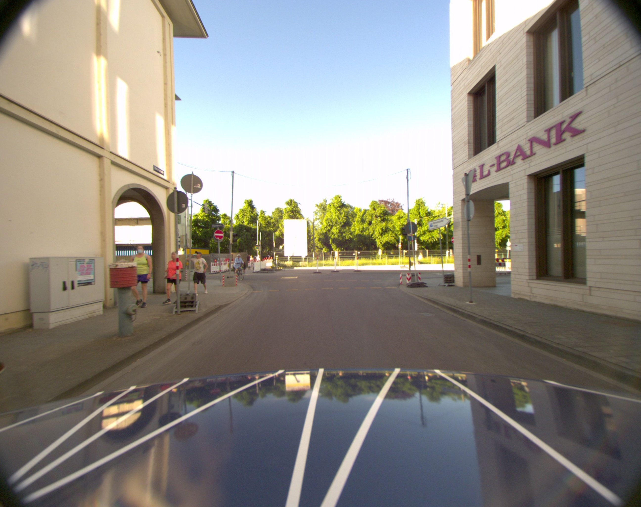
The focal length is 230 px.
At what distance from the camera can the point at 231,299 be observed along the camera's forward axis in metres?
8.77

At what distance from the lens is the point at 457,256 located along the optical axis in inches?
379

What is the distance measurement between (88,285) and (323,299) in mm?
6319

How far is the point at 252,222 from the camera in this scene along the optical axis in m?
33.4

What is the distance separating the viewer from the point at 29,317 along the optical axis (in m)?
4.33

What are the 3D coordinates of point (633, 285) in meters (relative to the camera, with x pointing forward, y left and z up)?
(4.34, -6.02, -0.57)

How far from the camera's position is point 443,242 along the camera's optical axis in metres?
44.0

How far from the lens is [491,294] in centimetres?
898

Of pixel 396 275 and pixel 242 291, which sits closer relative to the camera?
pixel 242 291

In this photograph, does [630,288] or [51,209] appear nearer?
[630,288]

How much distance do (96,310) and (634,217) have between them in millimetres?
11607

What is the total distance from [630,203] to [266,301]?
9.43 m

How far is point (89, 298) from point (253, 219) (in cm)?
2953

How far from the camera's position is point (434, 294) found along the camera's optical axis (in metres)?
8.49

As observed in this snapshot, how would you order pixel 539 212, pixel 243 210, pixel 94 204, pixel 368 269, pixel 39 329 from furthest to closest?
pixel 243 210 → pixel 368 269 → pixel 539 212 → pixel 94 204 → pixel 39 329

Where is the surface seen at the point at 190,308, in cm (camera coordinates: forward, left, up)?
(601, 350, -140)

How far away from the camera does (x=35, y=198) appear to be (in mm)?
4645

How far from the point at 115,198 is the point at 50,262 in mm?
2430

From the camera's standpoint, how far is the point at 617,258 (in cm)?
457

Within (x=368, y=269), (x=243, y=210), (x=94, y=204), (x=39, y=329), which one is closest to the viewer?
(x=39, y=329)

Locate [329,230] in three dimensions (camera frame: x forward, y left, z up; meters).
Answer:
(34.55, -1.23, 3.86)

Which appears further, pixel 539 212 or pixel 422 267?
pixel 422 267

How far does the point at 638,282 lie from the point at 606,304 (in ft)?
2.35
